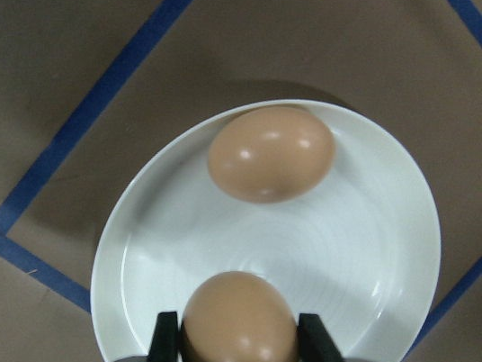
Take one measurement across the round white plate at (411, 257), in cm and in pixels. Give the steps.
Physical size ≈ 17.6 cm
Edges: (103, 229), (440, 238)
Size in pixels = √((440 - 103)² + (238 - 229)²) = 337 px
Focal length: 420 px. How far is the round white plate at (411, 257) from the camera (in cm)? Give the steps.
Depth = focal length · physical size / size in pixels = 420 · 17.6 / 337 = 21.9 cm
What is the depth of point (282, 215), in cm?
22.0
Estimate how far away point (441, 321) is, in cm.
26.4
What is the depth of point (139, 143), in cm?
20.2
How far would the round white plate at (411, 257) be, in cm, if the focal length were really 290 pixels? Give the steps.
Depth = focal length · physical size / size in pixels = 290 · 17.6 / 337 = 15.1 cm
